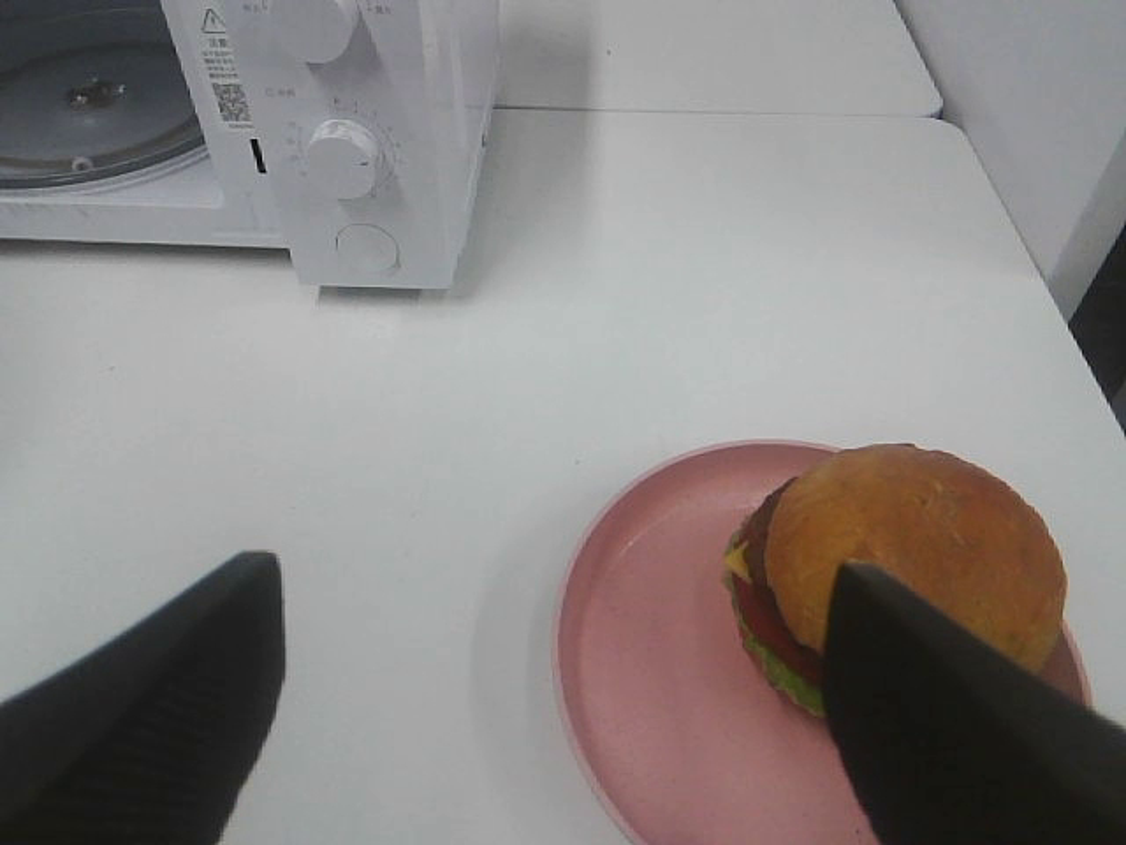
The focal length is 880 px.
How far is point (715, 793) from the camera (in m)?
0.32
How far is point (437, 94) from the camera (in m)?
0.45
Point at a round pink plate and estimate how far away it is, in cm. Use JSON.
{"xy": [694, 752], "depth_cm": 33.2}
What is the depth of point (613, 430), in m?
0.46
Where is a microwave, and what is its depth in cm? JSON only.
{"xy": [314, 131], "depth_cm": 44.4}
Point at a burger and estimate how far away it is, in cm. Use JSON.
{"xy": [943, 527], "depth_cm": 28.6}
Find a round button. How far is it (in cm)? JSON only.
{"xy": [365, 247], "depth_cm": 49.9}
